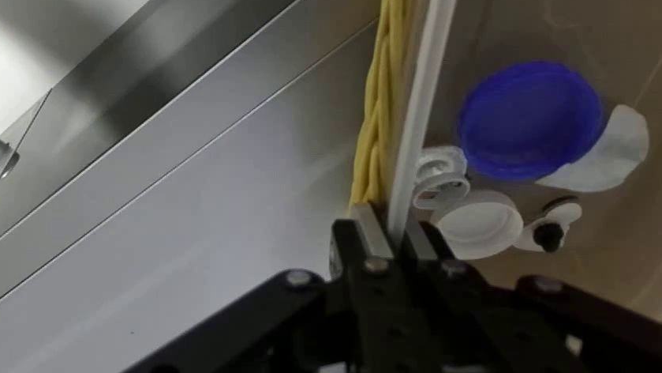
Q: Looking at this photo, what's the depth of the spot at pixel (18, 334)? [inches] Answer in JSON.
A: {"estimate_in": 10.3}
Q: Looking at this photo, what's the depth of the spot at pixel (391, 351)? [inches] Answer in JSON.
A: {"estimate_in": 3.7}
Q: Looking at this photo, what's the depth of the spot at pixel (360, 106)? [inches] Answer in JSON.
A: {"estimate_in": 8.8}
